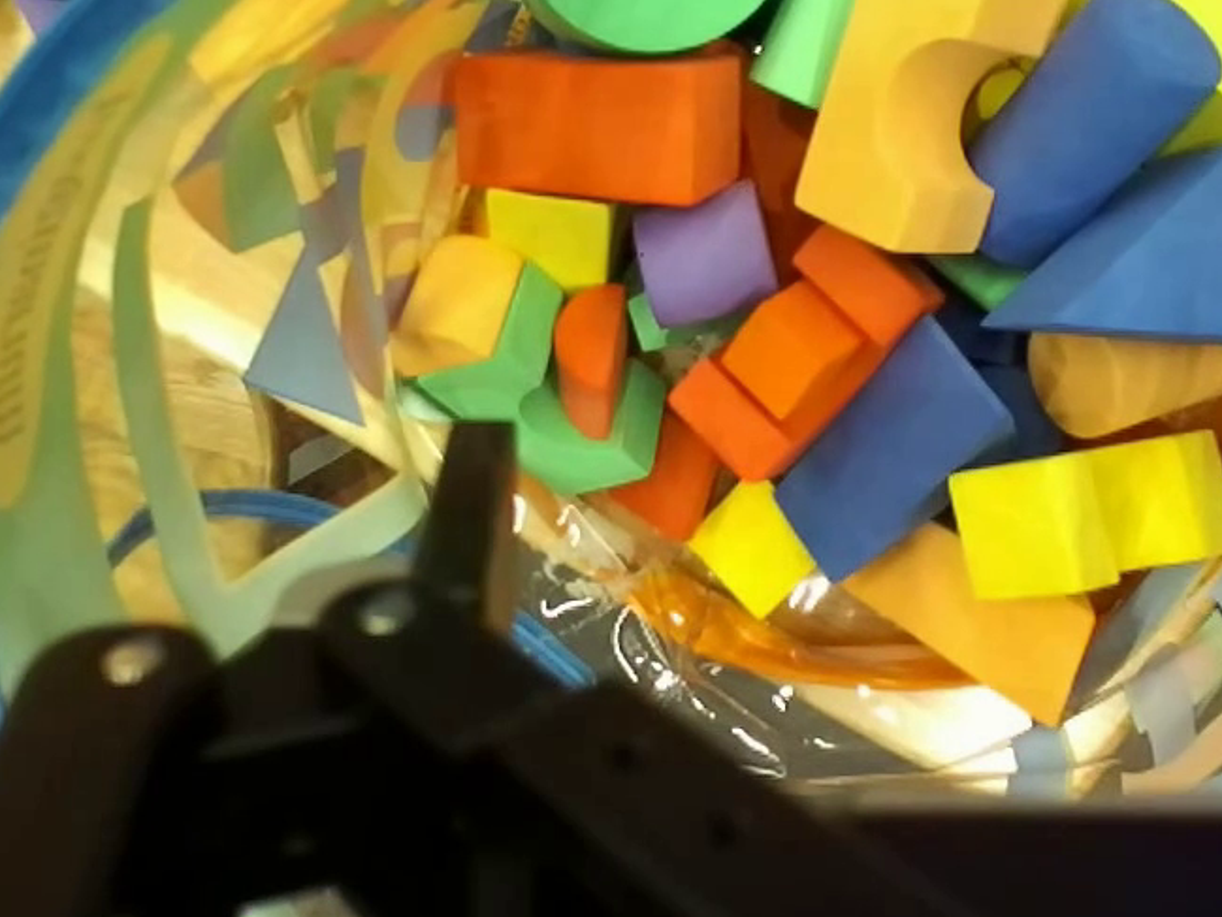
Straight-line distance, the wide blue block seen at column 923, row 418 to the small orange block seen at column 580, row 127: 5.0 inches.
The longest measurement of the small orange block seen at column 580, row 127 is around 3.2 inches.
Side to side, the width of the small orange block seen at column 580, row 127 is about 1.5 inches.
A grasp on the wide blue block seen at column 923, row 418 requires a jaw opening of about 1.6 inches.
